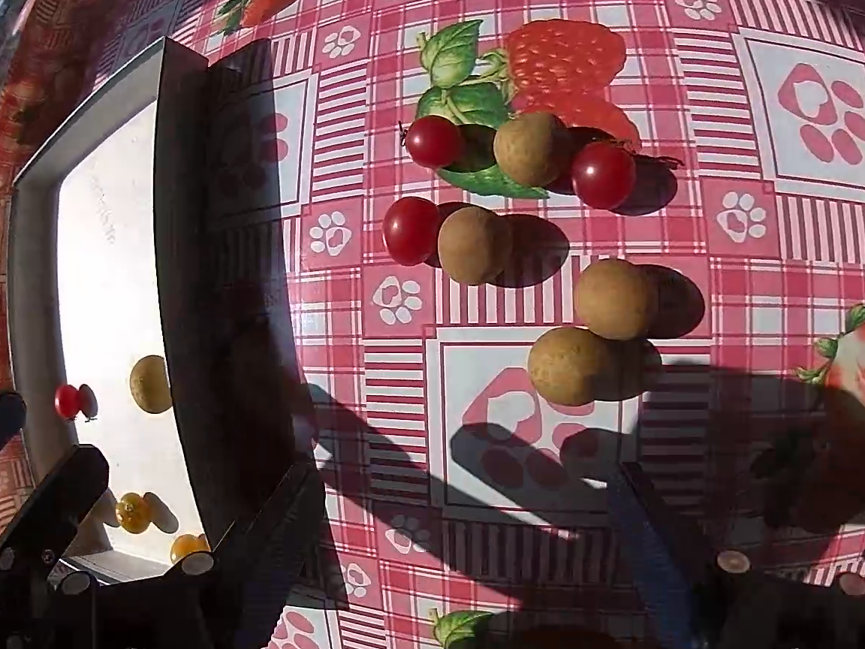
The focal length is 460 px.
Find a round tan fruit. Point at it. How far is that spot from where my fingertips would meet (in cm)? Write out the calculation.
Where the fingertips would meet: pixel (467, 477), depth ≈ 12.9 cm
Round tan fruit: pixel (615, 293), depth ≈ 12.9 cm
Ahead = object depth − fingertip depth = 12.9 − 12.9 = 0.0 cm
Right of the fingertips ≈ 4.3 cm
Down from the fingertips ≈ -5.3 cm
Total distance = √(ahead² + right² + down²) = √(0.0² + 4.3² + (-5.3)²) = 6.8 cm
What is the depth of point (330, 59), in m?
0.172
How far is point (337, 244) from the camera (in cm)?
17.5
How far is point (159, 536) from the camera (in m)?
0.217
